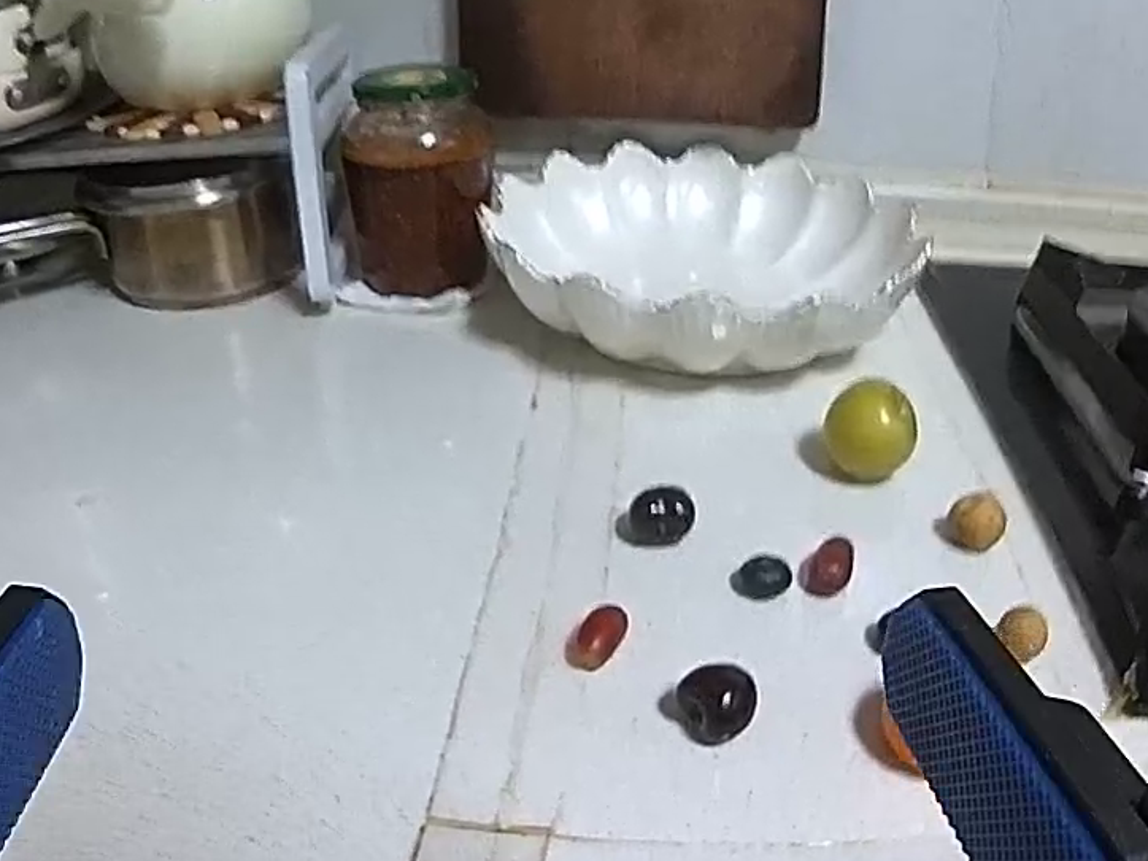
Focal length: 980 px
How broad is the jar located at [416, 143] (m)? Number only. 0.094
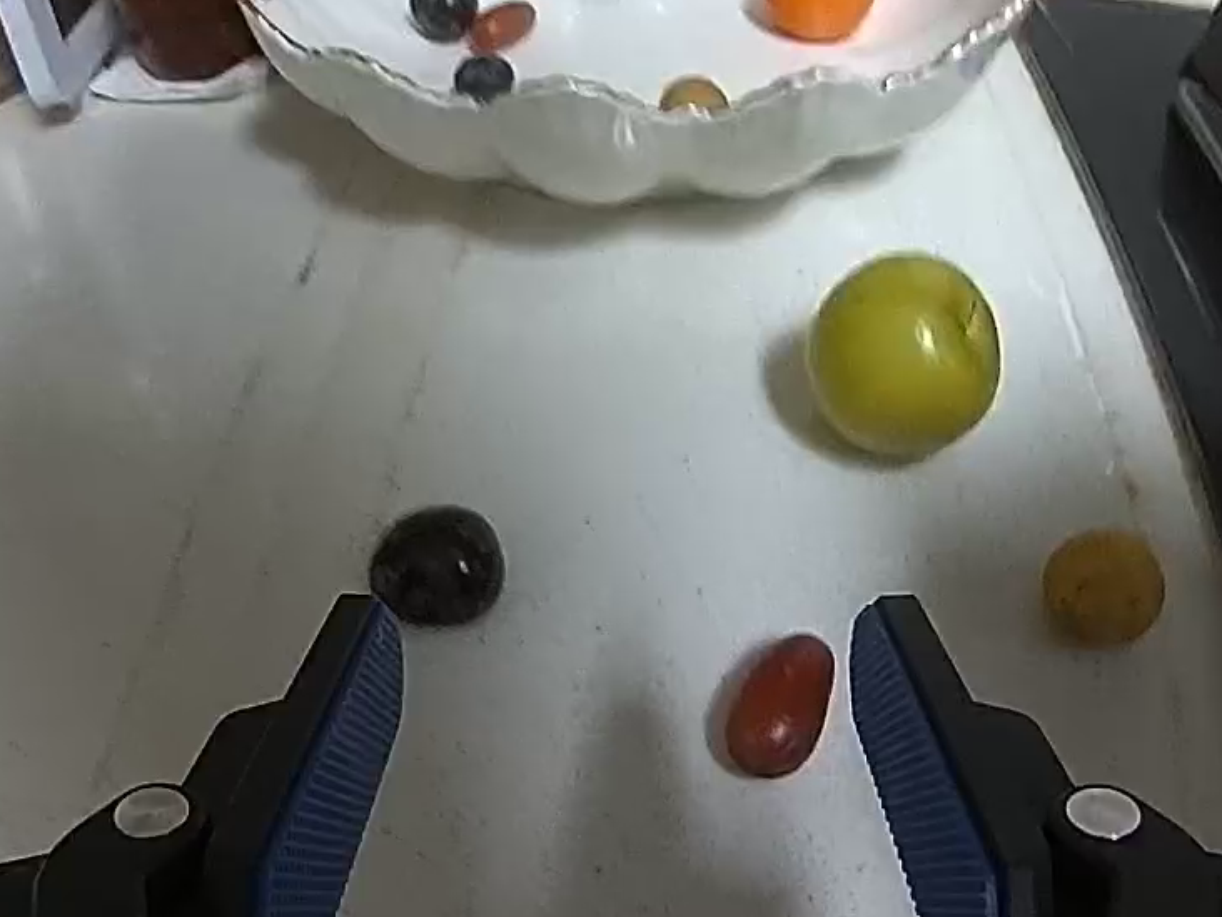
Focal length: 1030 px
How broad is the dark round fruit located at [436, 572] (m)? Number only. 0.029
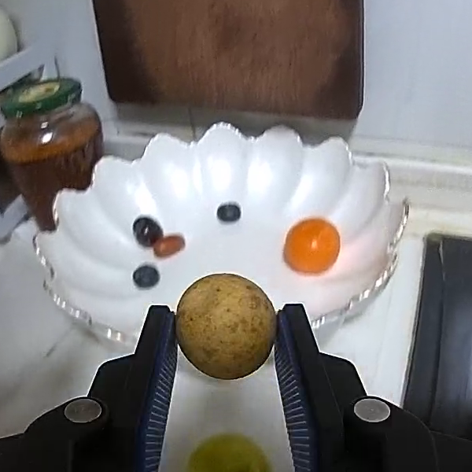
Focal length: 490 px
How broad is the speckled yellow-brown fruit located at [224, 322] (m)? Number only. 0.024
